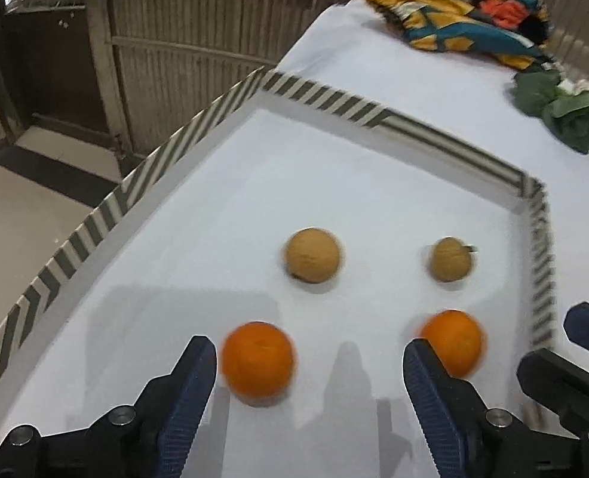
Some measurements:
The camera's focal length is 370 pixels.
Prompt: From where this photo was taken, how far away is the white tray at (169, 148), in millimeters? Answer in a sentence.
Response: Seen from the camera, the white tray at (169, 148) lies at a depth of 195 mm.

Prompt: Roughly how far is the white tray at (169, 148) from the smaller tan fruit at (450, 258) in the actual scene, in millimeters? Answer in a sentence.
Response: The real-world distance between the white tray at (169, 148) and the smaller tan fruit at (450, 258) is approximately 165 mm.

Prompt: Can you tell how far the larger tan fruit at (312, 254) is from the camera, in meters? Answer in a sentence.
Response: The larger tan fruit at (312, 254) has a depth from the camera of 0.172 m.

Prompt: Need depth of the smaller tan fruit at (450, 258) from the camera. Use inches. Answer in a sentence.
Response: In camera coordinates, the smaller tan fruit at (450, 258) has a depth of 7.2 in.

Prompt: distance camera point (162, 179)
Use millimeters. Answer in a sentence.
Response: In this image, the depth of point (162, 179) is roughly 198 mm.

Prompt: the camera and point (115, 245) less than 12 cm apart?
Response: No

